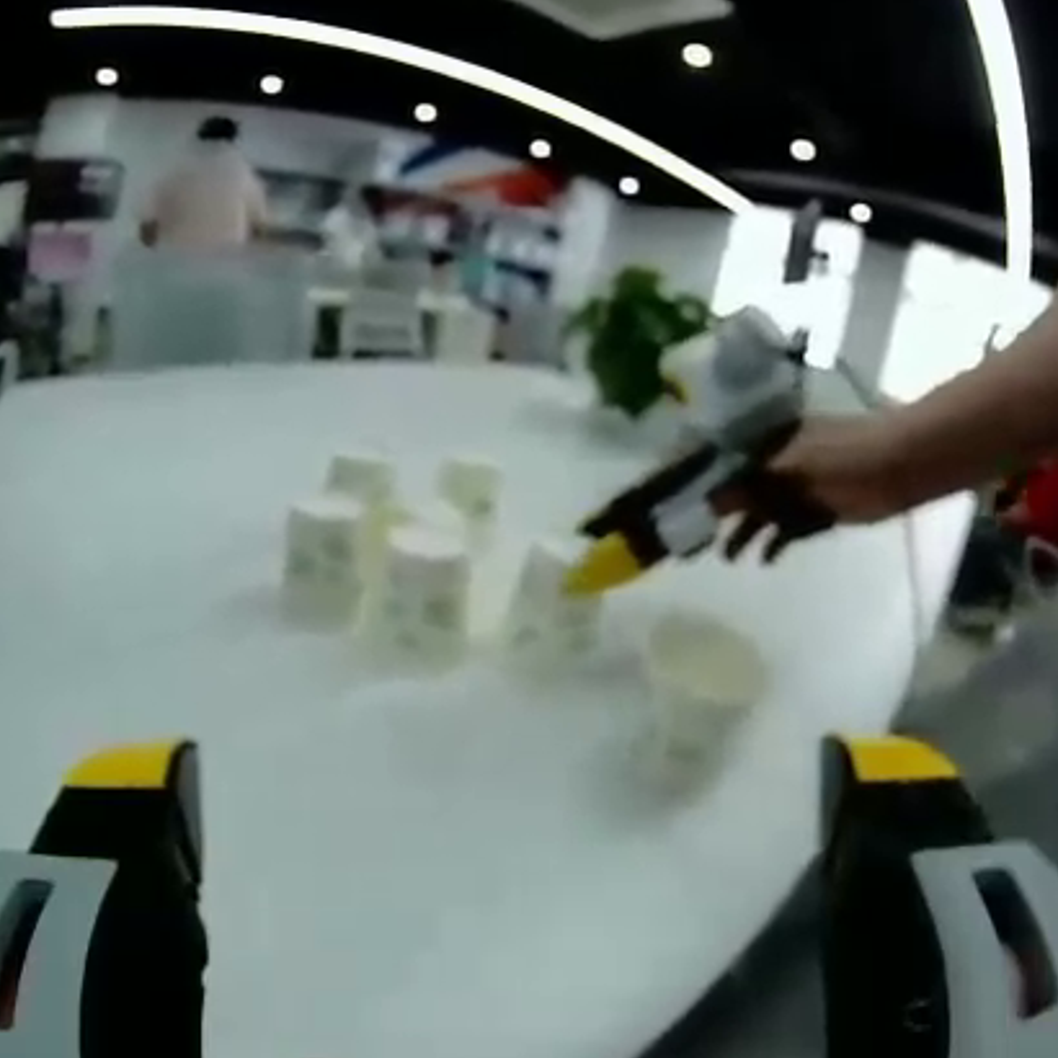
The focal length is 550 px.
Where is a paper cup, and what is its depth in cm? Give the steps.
Pixel: (419, 605)
Edge pixels: (374, 592), (467, 599)
Size in the image = √((467 − 374)² + (599 − 592)²) = 93 px
Physical size ≈ 5.8 cm
Depth = focal length × physical size / size in the image = 550 × 5.8 / 93 = 34.3 cm
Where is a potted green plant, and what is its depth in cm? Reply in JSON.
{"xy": [630, 326], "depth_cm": 83.1}
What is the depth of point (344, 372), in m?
1.097
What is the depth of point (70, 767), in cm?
20.1
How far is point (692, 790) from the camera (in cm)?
27.8
